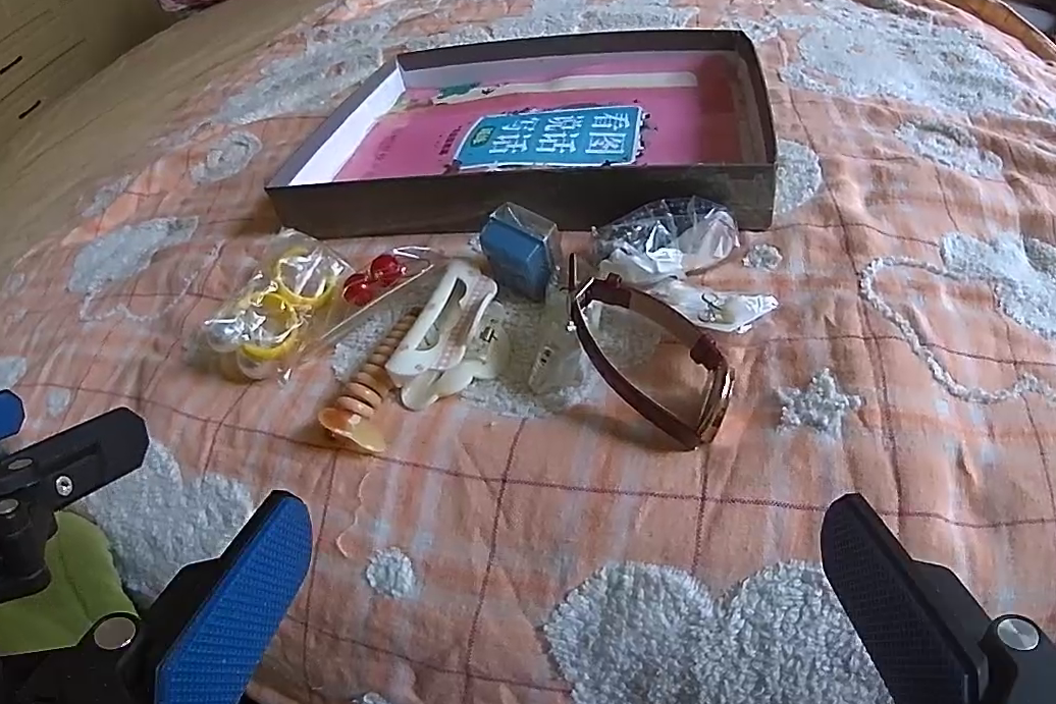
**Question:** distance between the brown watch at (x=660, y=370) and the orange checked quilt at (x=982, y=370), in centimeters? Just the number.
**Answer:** 15.0

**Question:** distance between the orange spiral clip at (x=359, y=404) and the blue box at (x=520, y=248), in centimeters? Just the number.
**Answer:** 10.3

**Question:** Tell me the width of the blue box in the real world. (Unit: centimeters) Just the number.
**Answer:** 3.6

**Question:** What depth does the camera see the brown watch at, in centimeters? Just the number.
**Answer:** 27.5

